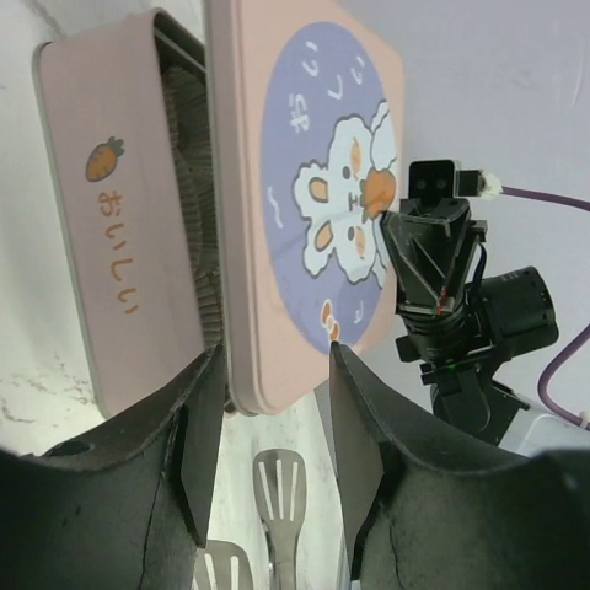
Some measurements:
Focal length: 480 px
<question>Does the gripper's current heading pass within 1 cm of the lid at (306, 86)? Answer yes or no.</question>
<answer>No</answer>
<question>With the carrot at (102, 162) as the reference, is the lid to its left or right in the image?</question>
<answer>Right</answer>
